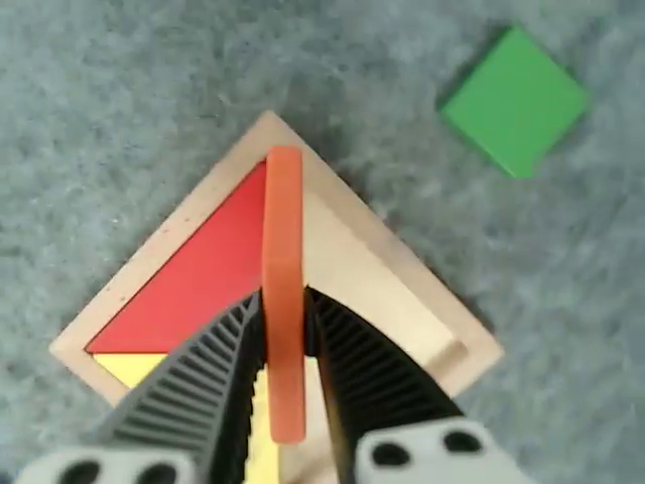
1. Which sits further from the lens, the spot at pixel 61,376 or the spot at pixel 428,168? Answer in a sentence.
That's the spot at pixel 61,376.
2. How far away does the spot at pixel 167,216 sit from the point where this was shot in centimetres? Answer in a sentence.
The spot at pixel 167,216 sits about 15.4 cm away.
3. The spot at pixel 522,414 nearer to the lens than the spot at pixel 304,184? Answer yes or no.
No
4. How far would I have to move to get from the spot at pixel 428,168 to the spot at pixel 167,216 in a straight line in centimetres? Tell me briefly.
Close to 8.7 cm.
